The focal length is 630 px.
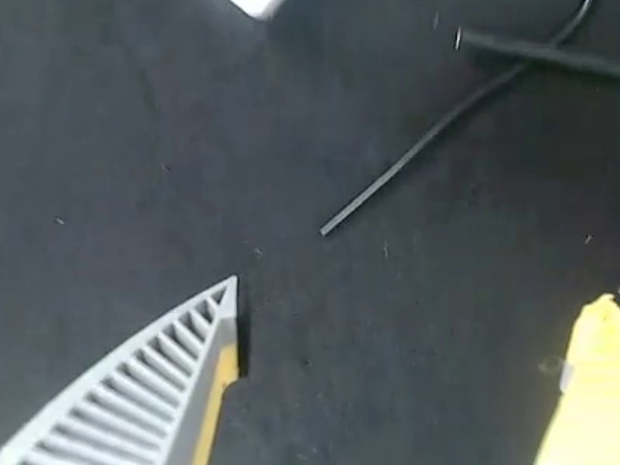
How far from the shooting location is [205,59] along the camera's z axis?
0.762 feet

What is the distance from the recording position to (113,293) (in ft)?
0.78

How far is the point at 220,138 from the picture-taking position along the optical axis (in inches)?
9.14

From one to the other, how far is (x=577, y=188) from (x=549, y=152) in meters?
0.01

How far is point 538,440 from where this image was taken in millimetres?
223

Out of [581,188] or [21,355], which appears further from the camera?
[21,355]

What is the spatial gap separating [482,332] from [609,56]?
10.3 centimetres

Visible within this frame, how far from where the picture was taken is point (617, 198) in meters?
0.22

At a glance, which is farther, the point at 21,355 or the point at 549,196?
the point at 21,355

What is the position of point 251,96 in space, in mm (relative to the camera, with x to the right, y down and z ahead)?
(-22, -50, 231)

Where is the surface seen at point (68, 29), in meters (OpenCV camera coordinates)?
(-0.093, -0.078, 0.238)

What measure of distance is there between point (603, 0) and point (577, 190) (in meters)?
0.07

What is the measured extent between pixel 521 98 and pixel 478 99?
0.047 feet

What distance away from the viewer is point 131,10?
0.23 m

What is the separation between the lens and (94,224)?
0.782 ft

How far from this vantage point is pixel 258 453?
0.23 m

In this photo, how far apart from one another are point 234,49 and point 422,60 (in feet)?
0.23

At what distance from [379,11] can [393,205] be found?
0.229 ft

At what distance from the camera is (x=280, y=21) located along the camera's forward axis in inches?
9.02

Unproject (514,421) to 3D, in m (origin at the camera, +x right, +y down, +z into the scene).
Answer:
(0.069, 0.064, 0.224)
